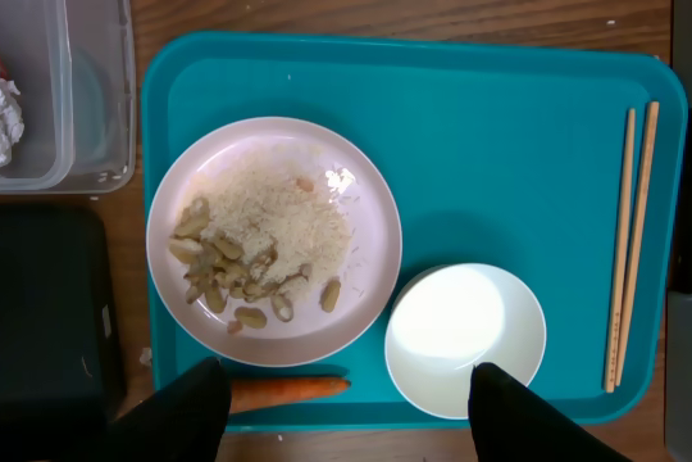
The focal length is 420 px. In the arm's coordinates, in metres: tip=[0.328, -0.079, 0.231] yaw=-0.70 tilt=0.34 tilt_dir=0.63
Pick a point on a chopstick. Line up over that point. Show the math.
Chopstick: at (647, 154)
Going straight down, the gripper lands at: (324, 238)
Offset right in the picture ≈ 0.260 m
Offset up in the picture ≈ 0.067 m
Picture right, in the arm's axes = (cos(yaw), sin(yaw)) = (cos(-0.70), sin(-0.70)) = (0.765, -0.644)
Picture up, in the arm's axes = (-sin(yaw), cos(yaw)) = (0.644, 0.765)
Move = offset right × picture right + offset up × picture up = 0.260 × (0.765, -0.644) + 0.067 × (0.644, 0.765) = (0.242, -0.116) m
Target = tip + move = (0.328, -0.079) + (0.242, -0.116) = (0.570, -0.195) m
Distance to move = √(0.242² + (-0.116)²) = 0.268 m
Already lined up (within 0.02 m)? 0.268 ≥ 0.02, so no
